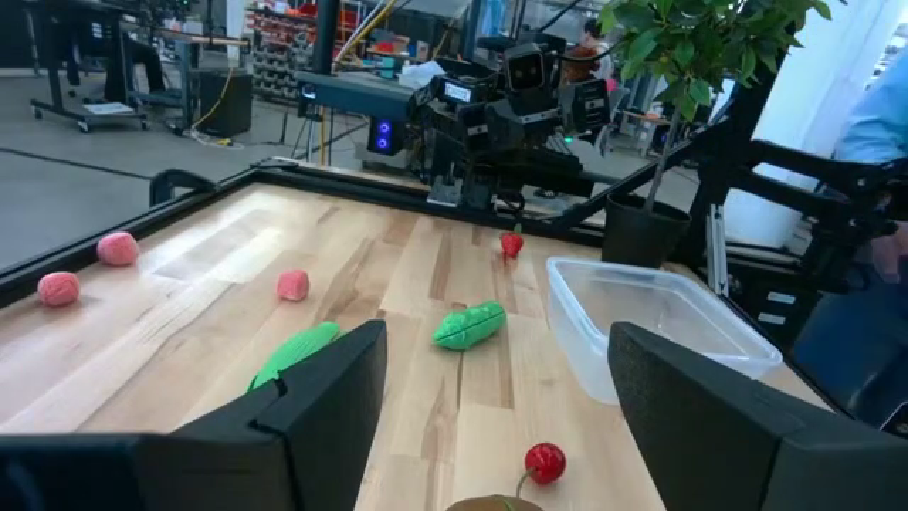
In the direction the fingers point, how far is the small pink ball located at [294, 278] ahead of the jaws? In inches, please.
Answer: Approximately 12.2in
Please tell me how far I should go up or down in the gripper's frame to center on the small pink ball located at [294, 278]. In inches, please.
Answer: 4.4in down
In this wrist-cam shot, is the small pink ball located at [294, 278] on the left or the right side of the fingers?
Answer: Left
